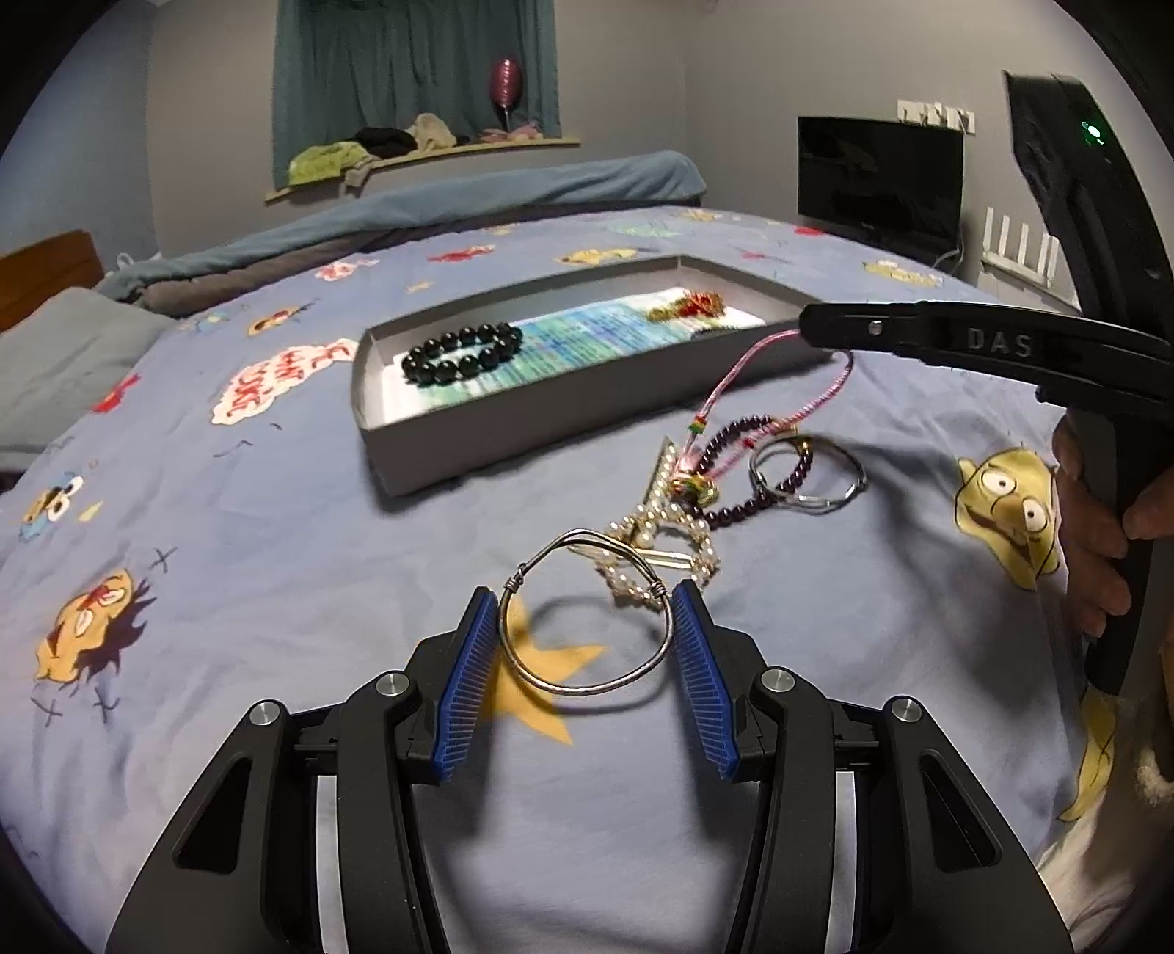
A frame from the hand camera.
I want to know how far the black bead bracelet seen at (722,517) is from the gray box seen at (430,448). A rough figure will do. roughly 123 millimetres
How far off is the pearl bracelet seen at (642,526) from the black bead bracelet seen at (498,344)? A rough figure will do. roughly 193 millimetres
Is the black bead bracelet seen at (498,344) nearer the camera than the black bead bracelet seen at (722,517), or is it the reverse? the black bead bracelet seen at (722,517)
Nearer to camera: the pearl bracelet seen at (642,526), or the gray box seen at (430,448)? the pearl bracelet
